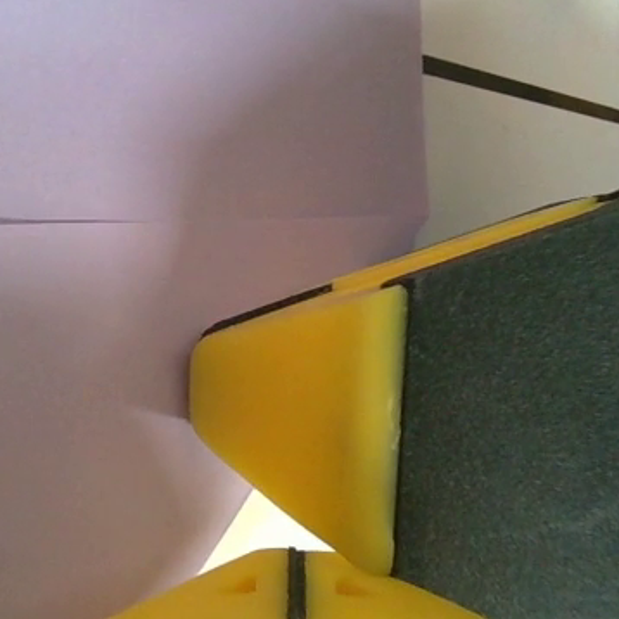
If I wanted my jaws lined up with the paper at [61, 68], how far would I slide sideways?
Left by 3 centimetres

Looking at this photo, what's the depth of the paper at [61, 68]?
9 centimetres

How far above or below the gripper's pointing line does the paper at [61, 68] sit in the in-hand camera?
Up by 6 centimetres

